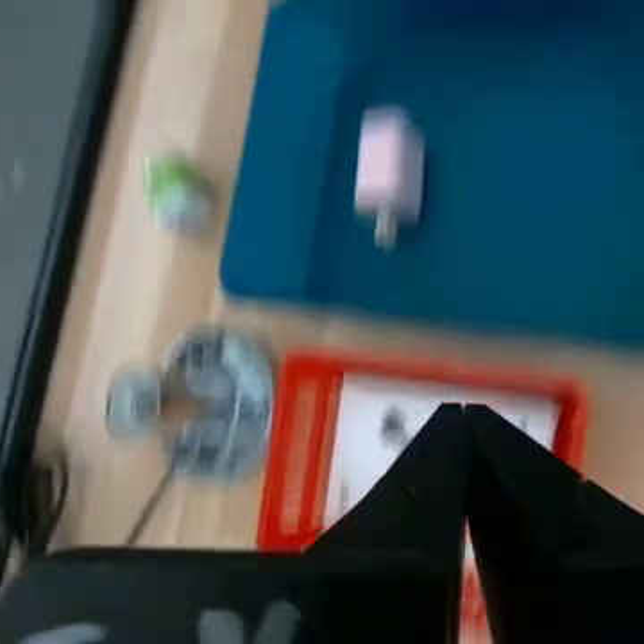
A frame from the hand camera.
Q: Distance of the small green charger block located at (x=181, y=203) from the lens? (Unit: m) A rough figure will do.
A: Roughly 0.39 meters
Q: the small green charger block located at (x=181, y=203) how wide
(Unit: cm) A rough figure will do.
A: Roughly 4 centimeters
